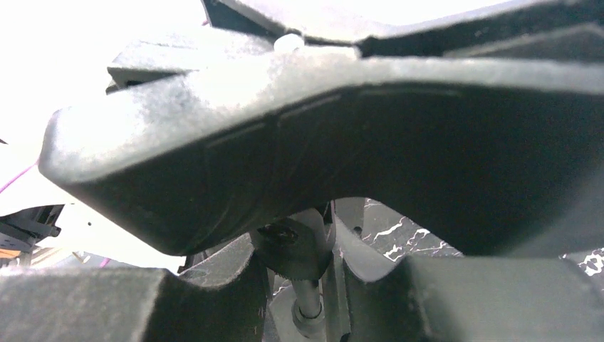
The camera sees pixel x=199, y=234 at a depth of 0.063 meters.
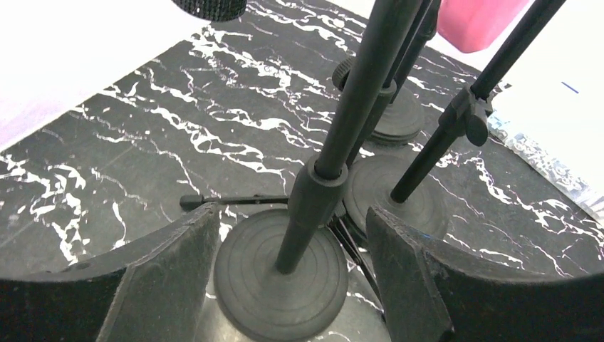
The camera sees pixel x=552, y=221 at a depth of 0.342 meters.
